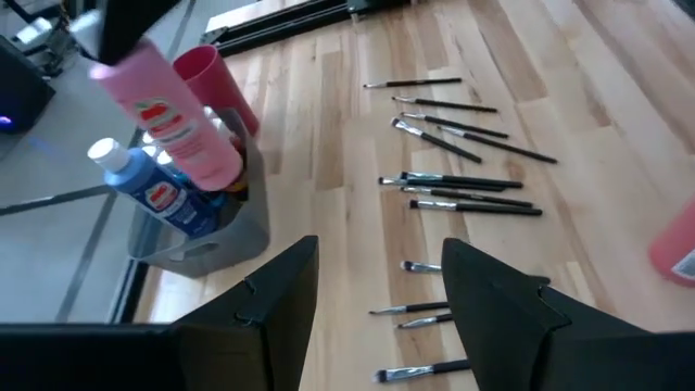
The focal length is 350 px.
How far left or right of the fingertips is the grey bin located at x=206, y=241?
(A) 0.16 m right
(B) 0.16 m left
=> B
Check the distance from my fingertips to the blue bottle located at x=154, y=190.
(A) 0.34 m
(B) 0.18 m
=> A
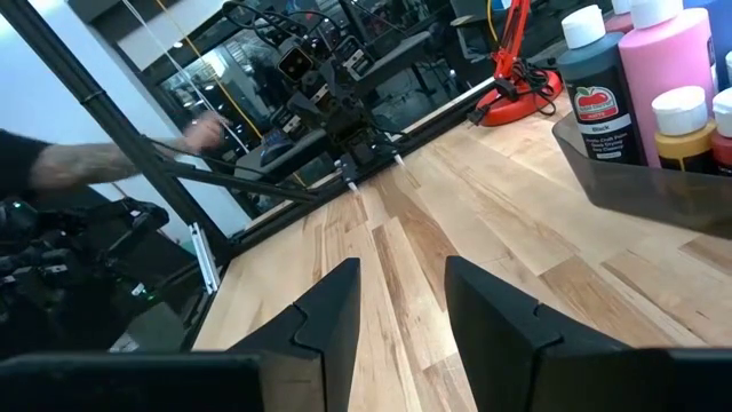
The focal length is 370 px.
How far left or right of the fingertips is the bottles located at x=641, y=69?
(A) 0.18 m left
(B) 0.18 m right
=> B
